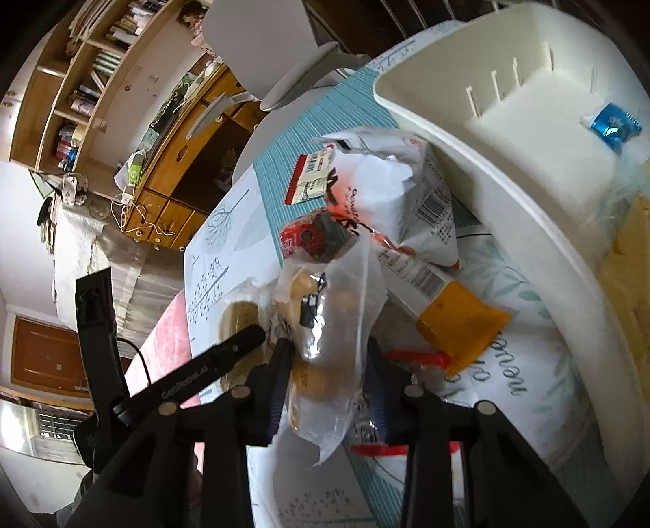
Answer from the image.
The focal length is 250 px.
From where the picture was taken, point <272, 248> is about 26.9 centimeters away.
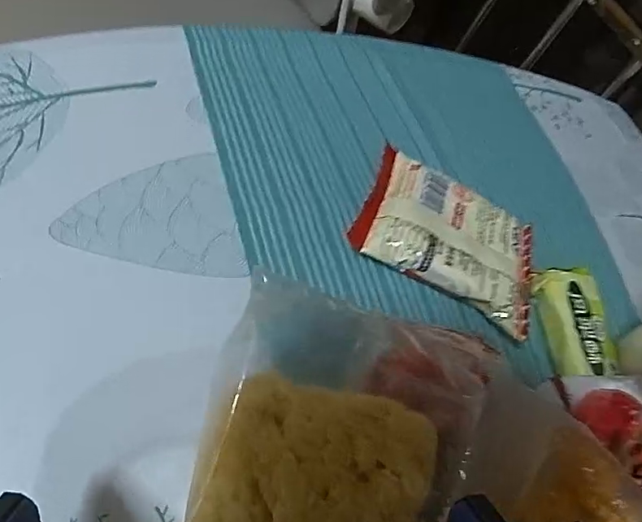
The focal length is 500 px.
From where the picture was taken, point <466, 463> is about 12.4 centimeters away.
